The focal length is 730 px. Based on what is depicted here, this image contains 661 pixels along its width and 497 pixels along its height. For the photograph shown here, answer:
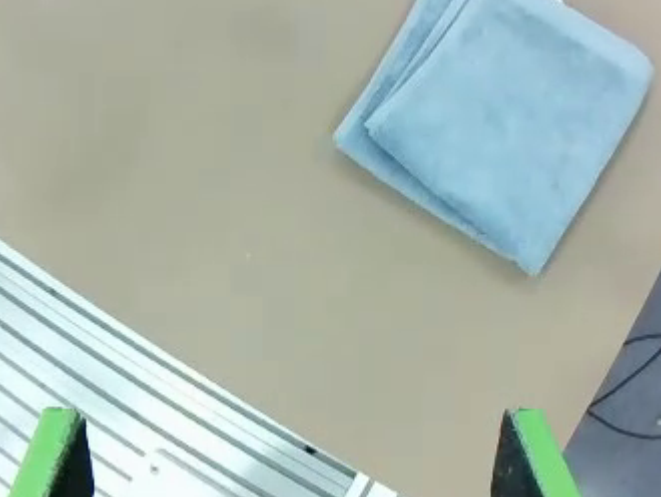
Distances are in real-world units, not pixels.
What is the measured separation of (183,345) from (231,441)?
0.552 ft

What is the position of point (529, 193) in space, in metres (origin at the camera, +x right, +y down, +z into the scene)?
(0.138, -0.037, 0.490)

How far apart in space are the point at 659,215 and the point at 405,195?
192 mm

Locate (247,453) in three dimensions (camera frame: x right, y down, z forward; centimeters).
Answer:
(-7.7, 19.3, 66.1)

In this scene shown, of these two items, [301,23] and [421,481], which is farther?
[301,23]

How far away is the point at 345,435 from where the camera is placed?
516 millimetres

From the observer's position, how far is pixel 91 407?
26.99 inches

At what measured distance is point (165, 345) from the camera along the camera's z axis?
539 millimetres

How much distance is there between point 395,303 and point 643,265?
18.6cm

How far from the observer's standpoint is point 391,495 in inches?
25.22

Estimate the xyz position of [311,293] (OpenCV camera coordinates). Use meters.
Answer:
(-0.014, 0.033, 0.529)

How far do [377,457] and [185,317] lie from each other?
17.7 centimetres

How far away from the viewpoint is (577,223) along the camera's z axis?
20.02 inches

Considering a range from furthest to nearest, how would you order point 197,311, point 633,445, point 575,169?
point 633,445 → point 197,311 → point 575,169

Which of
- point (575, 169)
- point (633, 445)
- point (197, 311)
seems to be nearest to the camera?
point (575, 169)

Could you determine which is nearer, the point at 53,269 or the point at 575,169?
the point at 575,169

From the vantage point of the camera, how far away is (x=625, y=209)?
1.656ft

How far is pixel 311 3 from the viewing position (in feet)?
1.805

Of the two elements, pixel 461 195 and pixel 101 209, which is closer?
pixel 461 195

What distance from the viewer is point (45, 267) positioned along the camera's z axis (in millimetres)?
559

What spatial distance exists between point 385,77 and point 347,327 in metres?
0.185

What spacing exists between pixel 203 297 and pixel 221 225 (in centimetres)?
5.6

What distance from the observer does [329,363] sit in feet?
1.714
